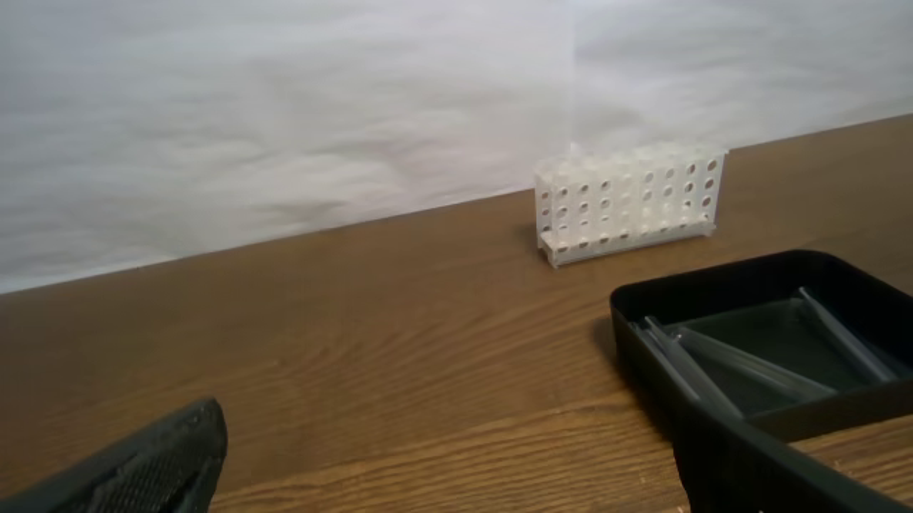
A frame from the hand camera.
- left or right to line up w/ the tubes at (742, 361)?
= right
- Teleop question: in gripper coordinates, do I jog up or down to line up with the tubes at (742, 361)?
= down
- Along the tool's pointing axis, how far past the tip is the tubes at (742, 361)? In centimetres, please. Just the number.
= 20.3
